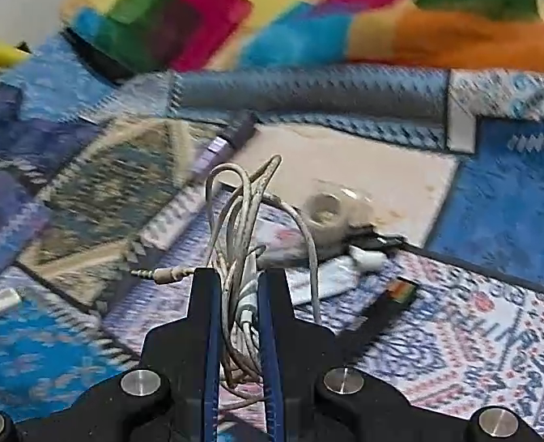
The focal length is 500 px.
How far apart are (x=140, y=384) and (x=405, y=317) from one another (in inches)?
10.88

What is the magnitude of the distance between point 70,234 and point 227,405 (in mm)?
244

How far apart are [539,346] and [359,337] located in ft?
0.40

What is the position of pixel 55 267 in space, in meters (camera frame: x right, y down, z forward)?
(-0.198, 0.046, 0.430)

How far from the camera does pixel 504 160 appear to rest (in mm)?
422

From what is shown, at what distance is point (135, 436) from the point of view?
7.2cm

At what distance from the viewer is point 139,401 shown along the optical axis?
7.5 cm

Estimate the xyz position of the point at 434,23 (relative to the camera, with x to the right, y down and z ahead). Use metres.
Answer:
(0.171, -0.198, 0.468)

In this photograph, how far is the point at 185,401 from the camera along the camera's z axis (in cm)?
7.9

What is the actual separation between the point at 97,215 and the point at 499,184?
0.36 metres

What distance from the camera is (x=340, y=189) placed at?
391 millimetres

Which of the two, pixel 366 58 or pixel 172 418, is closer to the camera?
pixel 172 418

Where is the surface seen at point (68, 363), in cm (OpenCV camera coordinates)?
(-15.4, 11.3, 35.4)

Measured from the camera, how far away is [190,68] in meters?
0.67

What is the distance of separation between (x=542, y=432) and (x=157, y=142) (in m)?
0.45

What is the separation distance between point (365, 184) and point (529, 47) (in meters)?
0.22

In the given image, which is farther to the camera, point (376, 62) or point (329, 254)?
point (376, 62)

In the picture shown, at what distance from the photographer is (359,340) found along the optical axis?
12.68 inches

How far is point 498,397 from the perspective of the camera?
0.901 feet

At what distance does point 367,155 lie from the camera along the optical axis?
43.1 centimetres

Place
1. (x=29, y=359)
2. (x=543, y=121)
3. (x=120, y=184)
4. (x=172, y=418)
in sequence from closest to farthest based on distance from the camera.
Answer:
(x=172, y=418)
(x=29, y=359)
(x=543, y=121)
(x=120, y=184)

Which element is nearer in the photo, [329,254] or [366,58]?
[329,254]

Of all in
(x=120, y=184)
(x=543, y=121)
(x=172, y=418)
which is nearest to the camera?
(x=172, y=418)
